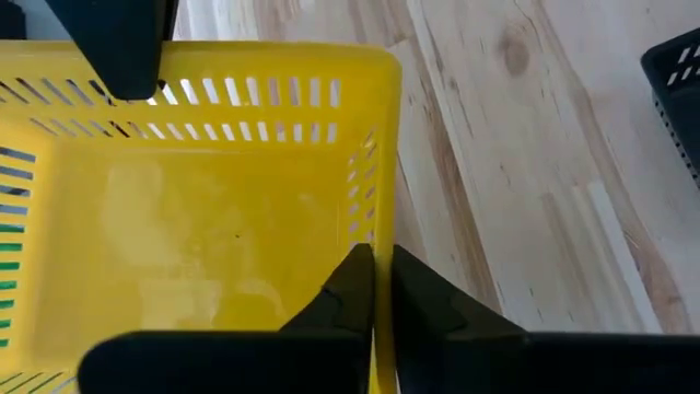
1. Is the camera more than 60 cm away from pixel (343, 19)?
No.
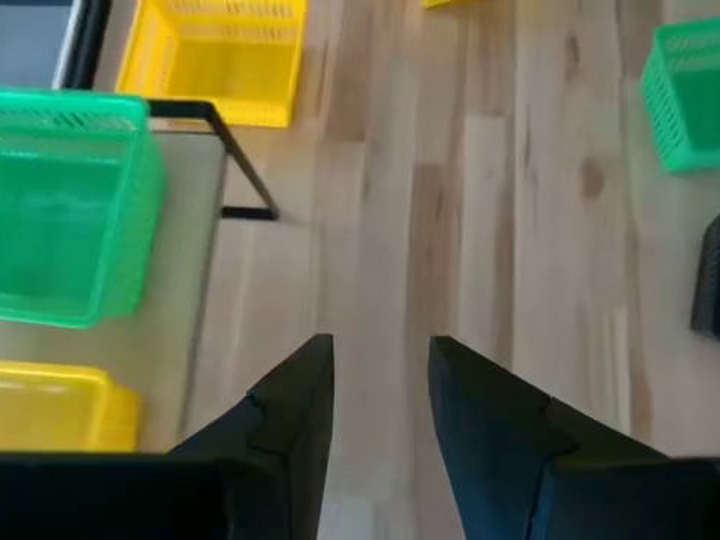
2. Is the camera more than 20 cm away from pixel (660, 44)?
Yes.
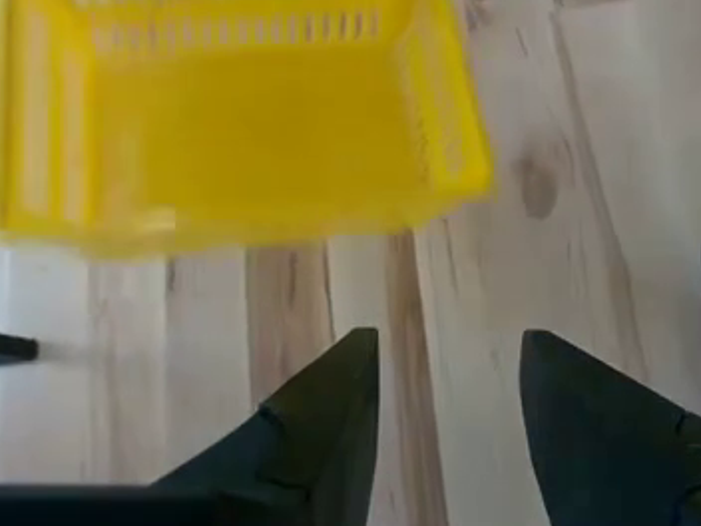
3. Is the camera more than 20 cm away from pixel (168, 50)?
Yes.
